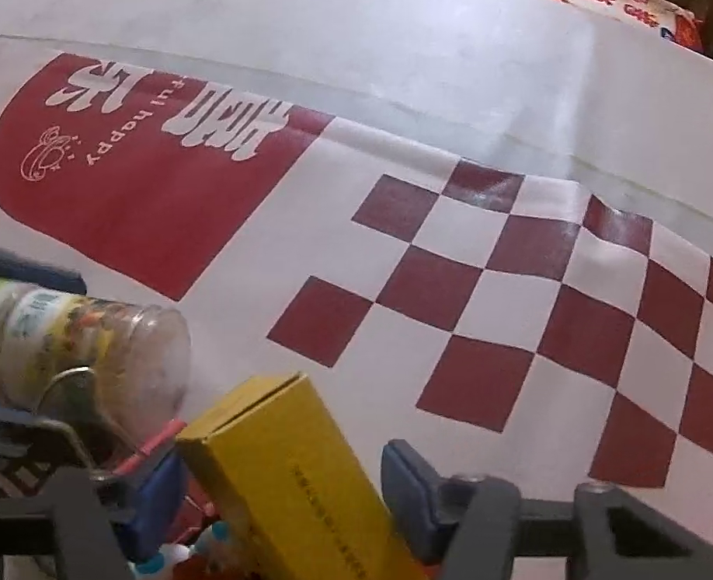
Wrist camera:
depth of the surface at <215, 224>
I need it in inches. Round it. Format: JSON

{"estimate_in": 10}

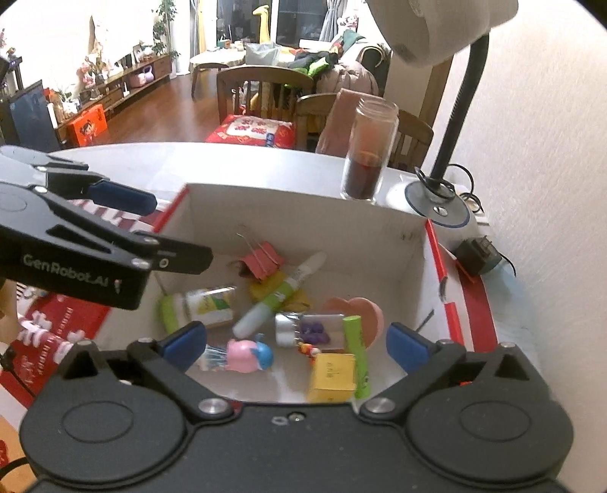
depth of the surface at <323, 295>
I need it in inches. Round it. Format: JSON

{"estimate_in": 13}

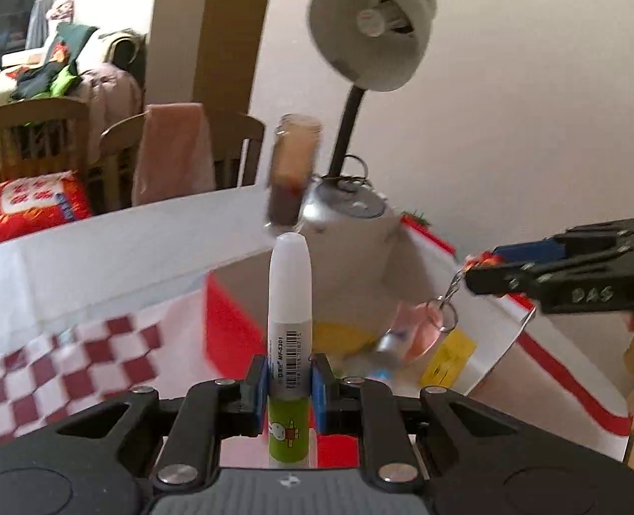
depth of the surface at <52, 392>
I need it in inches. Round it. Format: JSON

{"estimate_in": 10}

